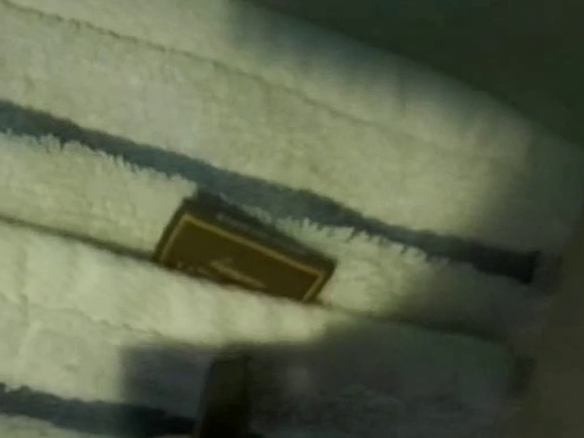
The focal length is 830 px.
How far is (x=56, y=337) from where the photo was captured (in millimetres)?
161

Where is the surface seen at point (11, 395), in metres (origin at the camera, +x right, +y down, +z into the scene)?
(-0.056, 0.035, 0.163)

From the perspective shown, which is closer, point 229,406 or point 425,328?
point 229,406

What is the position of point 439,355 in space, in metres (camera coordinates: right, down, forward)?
(0.029, 0.027, 0.162)

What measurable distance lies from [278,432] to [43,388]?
47 millimetres

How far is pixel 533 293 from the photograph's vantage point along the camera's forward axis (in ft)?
0.551

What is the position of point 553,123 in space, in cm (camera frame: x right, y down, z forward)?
(5.7, -2.1, 18.2)

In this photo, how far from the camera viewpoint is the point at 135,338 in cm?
16.1

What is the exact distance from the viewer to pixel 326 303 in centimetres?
16.4

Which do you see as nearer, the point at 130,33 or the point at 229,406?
the point at 229,406

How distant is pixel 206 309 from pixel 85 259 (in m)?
0.025

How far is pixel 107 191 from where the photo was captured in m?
0.161

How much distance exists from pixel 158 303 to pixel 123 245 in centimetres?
1.4

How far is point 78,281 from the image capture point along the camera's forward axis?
159 millimetres

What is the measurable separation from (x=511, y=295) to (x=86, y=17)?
0.100 m

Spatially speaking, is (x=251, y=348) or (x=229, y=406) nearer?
(x=229, y=406)

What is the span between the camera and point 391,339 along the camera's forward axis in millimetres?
162

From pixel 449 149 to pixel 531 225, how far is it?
2.3 cm

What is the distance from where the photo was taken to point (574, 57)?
18.5 cm

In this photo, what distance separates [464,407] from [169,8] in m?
0.097

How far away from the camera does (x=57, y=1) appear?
16.4 cm
